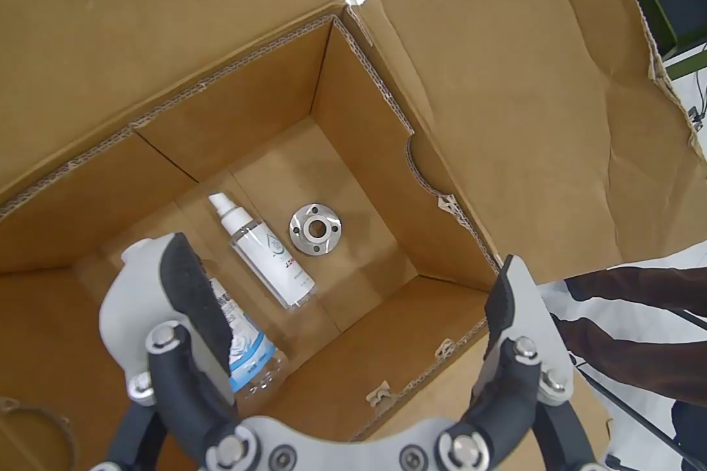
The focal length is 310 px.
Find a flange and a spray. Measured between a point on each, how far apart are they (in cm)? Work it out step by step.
Flange: pixel (316, 228), depth ≈ 33.5 cm
Spray: pixel (266, 261), depth ≈ 29.8 cm
Gap in the image plane ≈ 5.5 cm
Depth gap = 33.5 - 29.8 = 3.7 cm
Total distance = √(gap in the image plane² + depth gap²) = √(5.5² + 3.7²) = 6.6 cm
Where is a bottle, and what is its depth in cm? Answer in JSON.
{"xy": [250, 351], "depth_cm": 27.0}
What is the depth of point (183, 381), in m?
0.07
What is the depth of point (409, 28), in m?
0.18
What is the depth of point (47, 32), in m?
0.11
